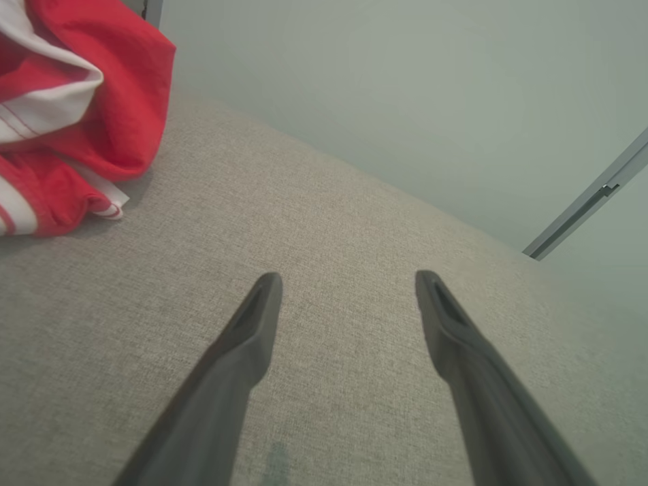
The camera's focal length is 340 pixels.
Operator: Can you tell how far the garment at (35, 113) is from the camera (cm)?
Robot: 15.4 cm or so.
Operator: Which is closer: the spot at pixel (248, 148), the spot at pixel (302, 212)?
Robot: That would be the spot at pixel (302, 212).
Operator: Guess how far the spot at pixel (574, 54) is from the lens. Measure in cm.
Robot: 53.7 cm, roughly.
